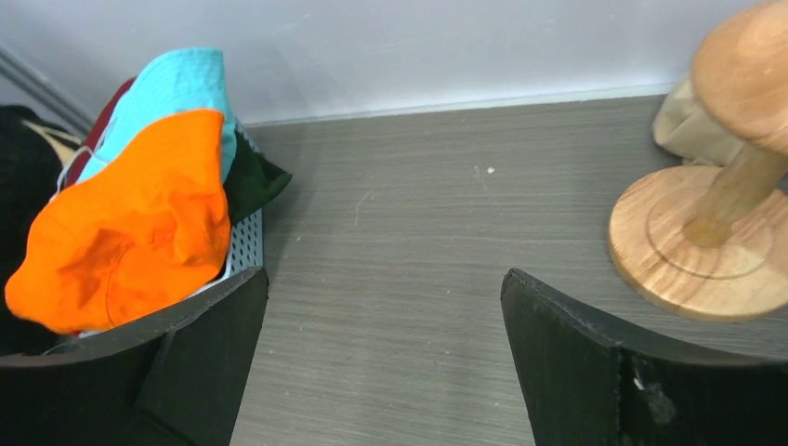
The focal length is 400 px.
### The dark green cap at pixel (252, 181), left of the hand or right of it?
Left!

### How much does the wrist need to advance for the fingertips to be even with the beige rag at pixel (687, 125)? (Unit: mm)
It's 247 millimeters.

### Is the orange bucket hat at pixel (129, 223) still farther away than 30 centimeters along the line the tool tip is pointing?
nope

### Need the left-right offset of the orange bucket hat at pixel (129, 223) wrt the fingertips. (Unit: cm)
Should be 24.7 centimeters left.

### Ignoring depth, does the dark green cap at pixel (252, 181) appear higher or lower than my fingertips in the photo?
In the photo, the dark green cap at pixel (252, 181) appears higher than the fingertips.

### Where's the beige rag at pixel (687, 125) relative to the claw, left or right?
Pretty sure it's right.

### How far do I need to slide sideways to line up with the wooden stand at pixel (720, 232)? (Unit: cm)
Estimate: 28.1 centimeters right.

